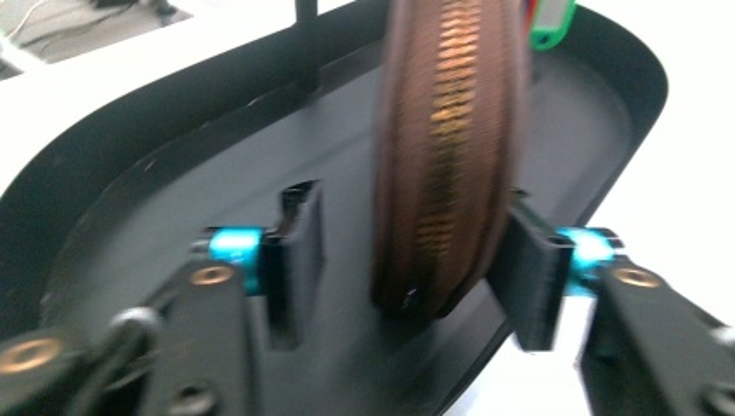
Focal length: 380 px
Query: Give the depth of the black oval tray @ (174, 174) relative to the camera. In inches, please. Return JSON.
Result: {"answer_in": 6.1}
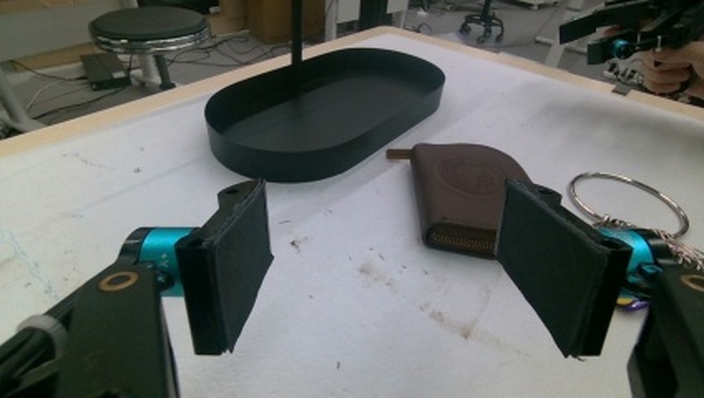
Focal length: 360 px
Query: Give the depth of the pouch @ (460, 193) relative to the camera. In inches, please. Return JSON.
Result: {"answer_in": 9.9}
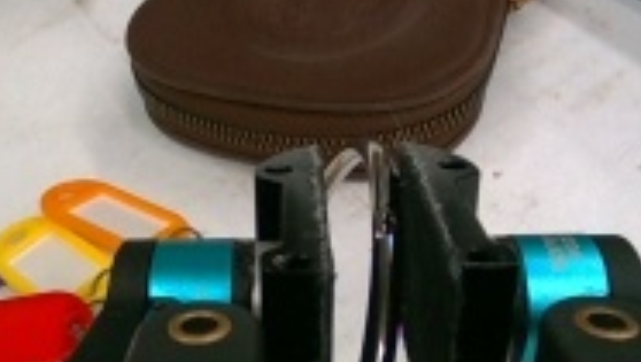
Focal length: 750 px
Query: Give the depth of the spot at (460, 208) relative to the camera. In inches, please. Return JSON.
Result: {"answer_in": 3.7}
